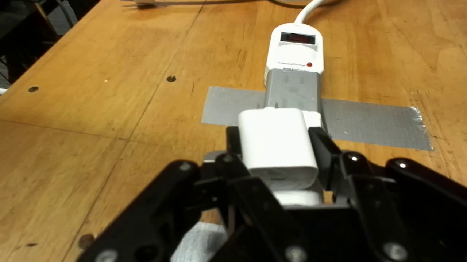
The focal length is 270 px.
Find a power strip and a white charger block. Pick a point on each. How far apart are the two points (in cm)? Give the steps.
Power strip: pixel (303, 54), depth ≈ 24.2 cm
White charger block: pixel (273, 134), depth ≈ 15.3 cm
Gap in the image plane ≈ 8.2 cm
Depth gap = 24.2 - 15.3 = 8.9 cm
Distance = √(gap in the image plane² + depth gap²) = √(8.2² + 8.9²) = 12.1 cm
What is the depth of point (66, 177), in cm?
19.8
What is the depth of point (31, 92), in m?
0.26
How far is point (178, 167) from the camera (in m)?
0.11
